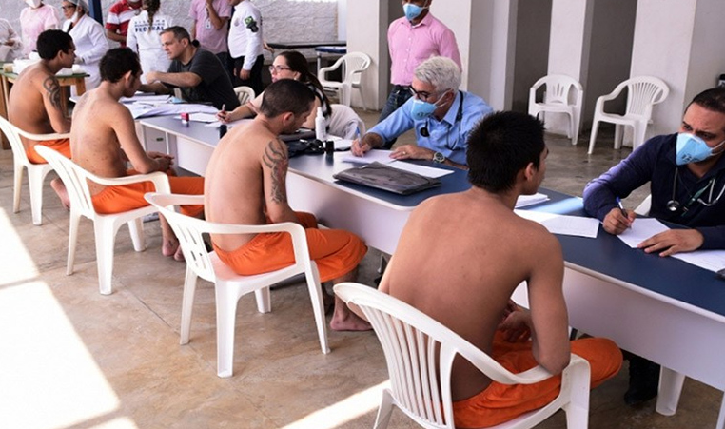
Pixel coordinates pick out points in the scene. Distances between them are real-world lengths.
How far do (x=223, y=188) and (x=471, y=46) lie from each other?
5.95 meters

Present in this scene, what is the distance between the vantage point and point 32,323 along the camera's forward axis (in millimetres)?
3209

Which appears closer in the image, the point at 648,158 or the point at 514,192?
the point at 514,192

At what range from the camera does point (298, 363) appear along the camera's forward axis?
2866 millimetres

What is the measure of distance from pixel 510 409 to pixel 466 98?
2.04m

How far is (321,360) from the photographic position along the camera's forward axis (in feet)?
9.52

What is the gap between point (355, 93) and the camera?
9.71 meters

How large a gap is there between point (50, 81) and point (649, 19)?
215 inches

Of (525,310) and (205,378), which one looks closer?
(525,310)

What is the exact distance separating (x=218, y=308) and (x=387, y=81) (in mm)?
7268

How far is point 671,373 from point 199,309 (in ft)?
6.92

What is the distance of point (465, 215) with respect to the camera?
5.62 feet

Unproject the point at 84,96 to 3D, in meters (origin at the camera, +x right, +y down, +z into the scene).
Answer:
(-1.54, -0.65, 3.78)

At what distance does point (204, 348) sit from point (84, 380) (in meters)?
0.49

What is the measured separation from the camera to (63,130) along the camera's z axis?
462cm

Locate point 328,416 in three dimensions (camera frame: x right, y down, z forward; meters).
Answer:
(-0.12, 0.74, 2.51)

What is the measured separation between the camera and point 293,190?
3520 millimetres

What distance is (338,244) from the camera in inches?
116

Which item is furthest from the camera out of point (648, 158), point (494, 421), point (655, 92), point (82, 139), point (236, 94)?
point (655, 92)

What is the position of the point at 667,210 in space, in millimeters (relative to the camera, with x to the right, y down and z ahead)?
(1161, -15, 2596)

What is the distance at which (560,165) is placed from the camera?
6412mm

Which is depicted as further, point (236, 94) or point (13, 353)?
point (236, 94)

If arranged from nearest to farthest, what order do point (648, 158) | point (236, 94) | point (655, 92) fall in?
point (648, 158)
point (236, 94)
point (655, 92)
